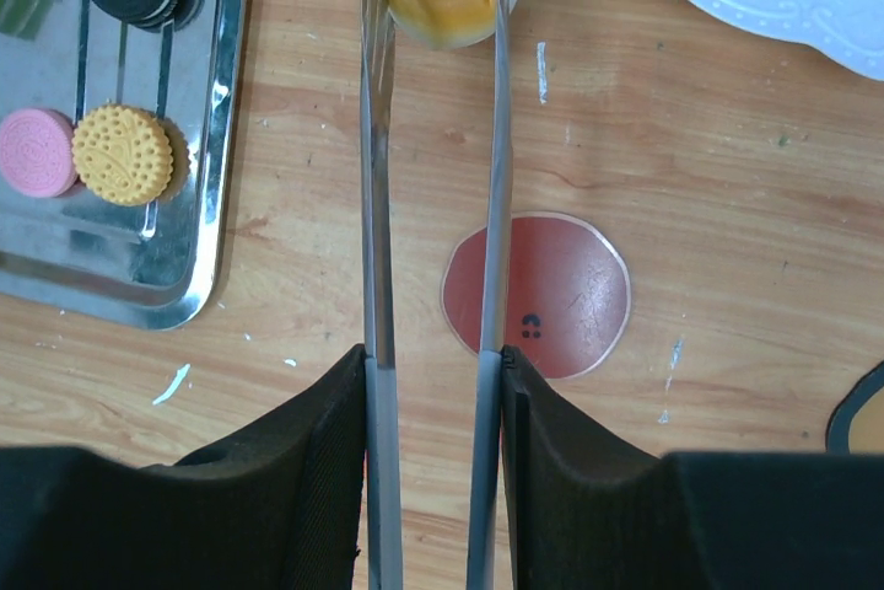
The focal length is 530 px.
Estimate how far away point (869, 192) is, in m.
0.23
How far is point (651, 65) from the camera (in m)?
0.23
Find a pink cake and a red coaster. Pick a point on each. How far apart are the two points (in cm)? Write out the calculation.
Pink cake: at (33, 135), depth: about 26.2 cm
Red coaster: at (567, 307), depth: about 25.1 cm
Offset across the image: about 27.8 cm
Depth offset = 26.2 - 25.1 = 1.1 cm
Distance = sqrt(offset across the image^2 + depth offset^2) = sqrt(27.8^2 + 1.1^2) = 27.8 cm
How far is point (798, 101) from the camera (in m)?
0.22
